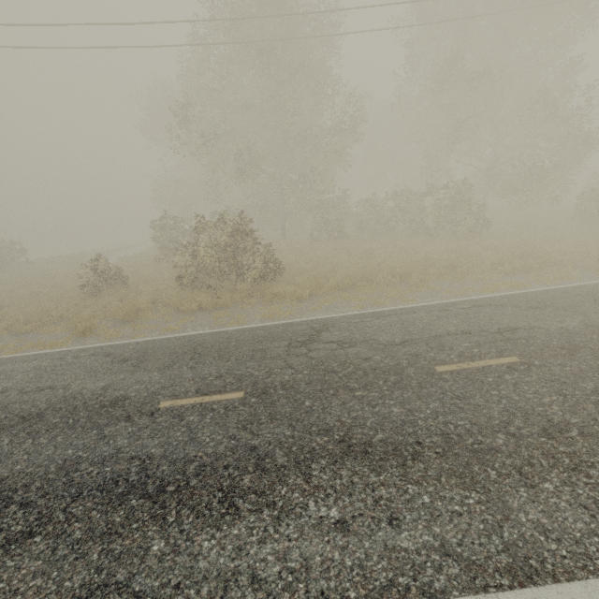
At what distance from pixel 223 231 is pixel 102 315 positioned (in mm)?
6035

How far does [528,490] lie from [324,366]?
13.0 feet

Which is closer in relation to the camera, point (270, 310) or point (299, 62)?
point (270, 310)

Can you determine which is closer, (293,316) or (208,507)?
(208,507)

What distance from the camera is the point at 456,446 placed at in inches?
180

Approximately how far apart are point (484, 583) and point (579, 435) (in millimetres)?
2840

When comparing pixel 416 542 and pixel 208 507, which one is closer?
pixel 416 542

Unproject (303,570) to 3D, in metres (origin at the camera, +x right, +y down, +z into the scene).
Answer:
(0.05, 3.06, 3.38)

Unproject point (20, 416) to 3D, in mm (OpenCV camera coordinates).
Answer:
(-6020, 2511, 6453)

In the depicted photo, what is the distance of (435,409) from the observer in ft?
17.4

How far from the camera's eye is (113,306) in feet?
39.8

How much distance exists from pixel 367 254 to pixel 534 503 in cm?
1427

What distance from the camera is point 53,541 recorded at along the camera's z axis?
396 cm

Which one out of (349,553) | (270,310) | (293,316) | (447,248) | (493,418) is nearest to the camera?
(349,553)

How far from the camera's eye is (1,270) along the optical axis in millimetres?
25594

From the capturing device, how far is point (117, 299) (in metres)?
13.9

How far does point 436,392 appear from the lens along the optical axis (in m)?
5.68

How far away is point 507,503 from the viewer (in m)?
3.78

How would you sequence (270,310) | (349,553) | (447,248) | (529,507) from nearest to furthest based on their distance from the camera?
(349,553), (529,507), (270,310), (447,248)

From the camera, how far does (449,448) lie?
4559 millimetres

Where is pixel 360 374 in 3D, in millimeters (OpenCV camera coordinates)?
(1318, 1620, 6441)

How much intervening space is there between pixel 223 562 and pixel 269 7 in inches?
843
